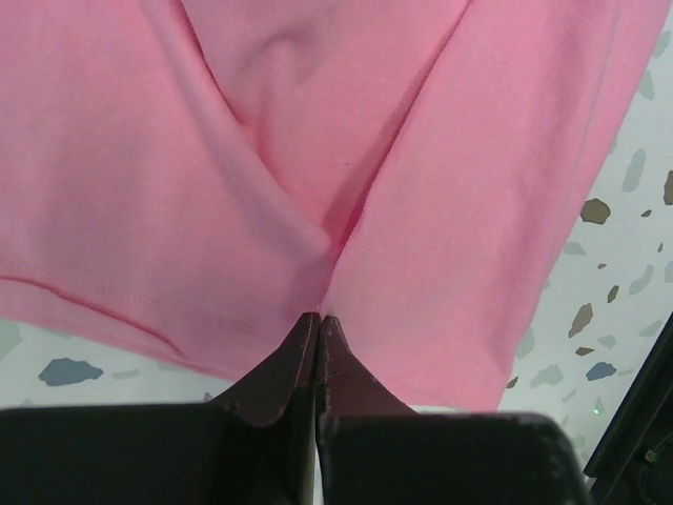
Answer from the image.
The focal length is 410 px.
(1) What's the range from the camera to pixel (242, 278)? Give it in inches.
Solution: 6.5in
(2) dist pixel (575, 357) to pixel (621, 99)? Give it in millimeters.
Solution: 138mm
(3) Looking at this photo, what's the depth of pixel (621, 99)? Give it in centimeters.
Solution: 18.0cm
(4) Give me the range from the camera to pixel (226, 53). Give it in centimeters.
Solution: 13.3cm
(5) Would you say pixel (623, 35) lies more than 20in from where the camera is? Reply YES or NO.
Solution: NO
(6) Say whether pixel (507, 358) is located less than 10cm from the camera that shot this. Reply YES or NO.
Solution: NO
